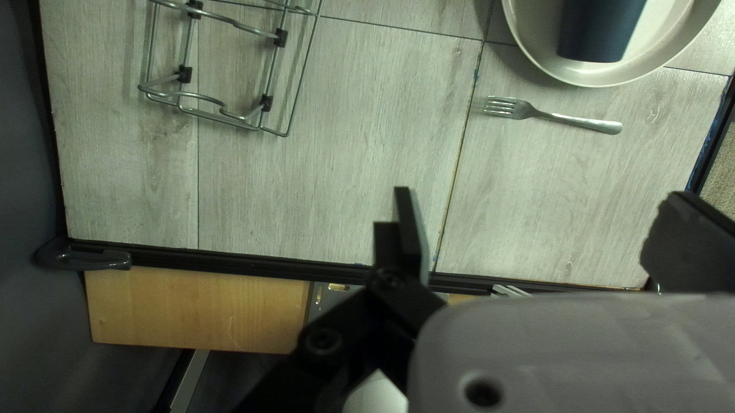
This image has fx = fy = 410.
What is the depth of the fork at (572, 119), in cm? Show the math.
Actual size: about 17.3 cm
Opposite edges: (485, 103), (621, 129)
Size in the image = sqrt((621 - 485)^2 + (129 - 103)^2) = 138 px
Distance from the camera = focal length * actual size / size in the image = 410 * 17.3 / 138 = 51.4 cm
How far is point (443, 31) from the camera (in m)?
0.452
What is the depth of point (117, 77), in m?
0.449
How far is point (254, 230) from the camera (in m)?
0.523
